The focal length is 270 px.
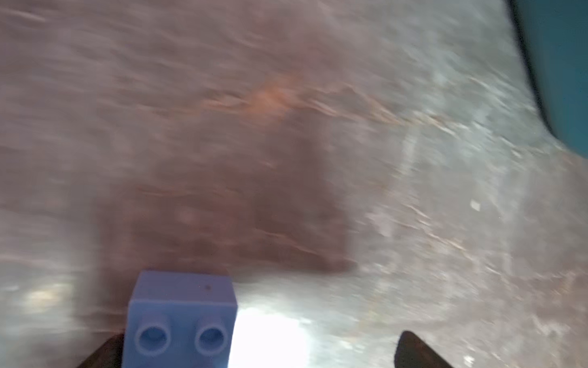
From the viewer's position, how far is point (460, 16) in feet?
0.392

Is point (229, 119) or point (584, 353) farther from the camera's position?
point (584, 353)

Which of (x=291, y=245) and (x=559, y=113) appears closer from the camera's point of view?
(x=291, y=245)

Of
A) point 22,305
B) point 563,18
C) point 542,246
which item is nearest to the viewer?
point 22,305

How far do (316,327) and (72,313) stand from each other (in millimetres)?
92

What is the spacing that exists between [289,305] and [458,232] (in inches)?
3.40

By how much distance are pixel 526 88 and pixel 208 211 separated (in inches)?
5.92

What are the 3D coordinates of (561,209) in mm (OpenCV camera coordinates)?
(139, 13, 161)

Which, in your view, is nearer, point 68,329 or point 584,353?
point 68,329

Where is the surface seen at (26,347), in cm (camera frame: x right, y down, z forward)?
(-8.8, 5.0, 7.8)

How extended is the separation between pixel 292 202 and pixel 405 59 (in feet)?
0.223

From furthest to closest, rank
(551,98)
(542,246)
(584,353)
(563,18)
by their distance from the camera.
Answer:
(584,353) > (542,246) > (551,98) > (563,18)

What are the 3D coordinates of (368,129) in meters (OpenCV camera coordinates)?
(0.028, -0.020, 0.112)

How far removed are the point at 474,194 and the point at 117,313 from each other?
158mm

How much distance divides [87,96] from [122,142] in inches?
0.60

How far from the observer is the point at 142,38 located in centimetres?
7.9

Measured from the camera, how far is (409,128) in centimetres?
11.9

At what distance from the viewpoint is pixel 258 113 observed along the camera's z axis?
95 millimetres

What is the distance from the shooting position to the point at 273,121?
98mm

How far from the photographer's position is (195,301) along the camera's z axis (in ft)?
0.258

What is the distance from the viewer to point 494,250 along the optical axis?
0.148 meters

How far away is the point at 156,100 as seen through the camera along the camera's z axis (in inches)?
3.26

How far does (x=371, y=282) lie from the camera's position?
124 millimetres
